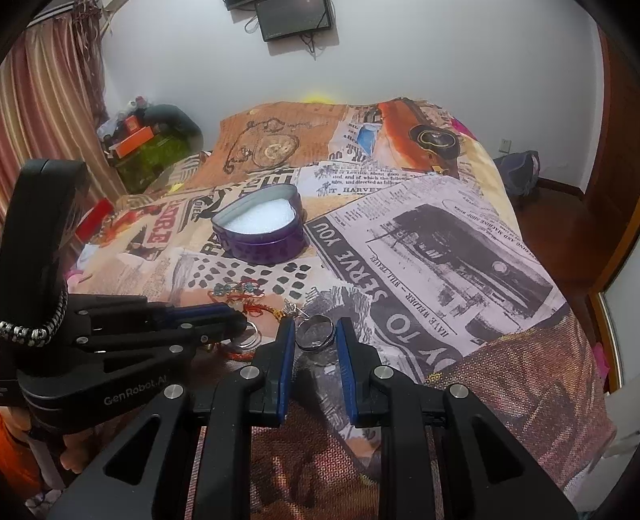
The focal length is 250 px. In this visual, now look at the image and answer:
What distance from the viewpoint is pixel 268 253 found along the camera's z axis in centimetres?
22.0

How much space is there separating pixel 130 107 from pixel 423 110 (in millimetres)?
1788

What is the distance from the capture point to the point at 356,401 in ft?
0.215

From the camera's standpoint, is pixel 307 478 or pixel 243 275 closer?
pixel 307 478

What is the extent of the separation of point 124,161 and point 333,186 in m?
1.744

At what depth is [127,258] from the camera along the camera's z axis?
0.277 m

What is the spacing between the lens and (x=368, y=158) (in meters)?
0.477

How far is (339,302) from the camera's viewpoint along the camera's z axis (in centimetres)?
17.9

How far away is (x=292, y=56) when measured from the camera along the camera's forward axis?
1.071 meters

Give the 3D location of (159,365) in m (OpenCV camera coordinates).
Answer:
(-0.064, 0.042, 0.078)

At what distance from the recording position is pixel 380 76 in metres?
1.088

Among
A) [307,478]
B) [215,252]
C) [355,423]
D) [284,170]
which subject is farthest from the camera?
[284,170]

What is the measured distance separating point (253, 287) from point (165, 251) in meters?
0.176

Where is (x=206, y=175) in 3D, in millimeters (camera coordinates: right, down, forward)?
(-309, -235, 605)

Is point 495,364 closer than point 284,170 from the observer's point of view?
Yes

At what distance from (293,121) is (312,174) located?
0.431 metres

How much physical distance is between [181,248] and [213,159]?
51.0 cm

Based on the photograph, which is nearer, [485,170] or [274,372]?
[274,372]

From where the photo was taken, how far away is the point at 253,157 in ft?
1.956

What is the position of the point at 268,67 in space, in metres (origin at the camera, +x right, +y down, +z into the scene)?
(-0.297, -1.161, 1.137)

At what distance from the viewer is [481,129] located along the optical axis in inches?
44.83

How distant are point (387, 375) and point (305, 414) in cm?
6.0

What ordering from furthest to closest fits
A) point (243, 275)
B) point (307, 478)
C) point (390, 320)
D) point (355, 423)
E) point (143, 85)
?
point (143, 85) > point (243, 275) > point (390, 320) > point (307, 478) > point (355, 423)
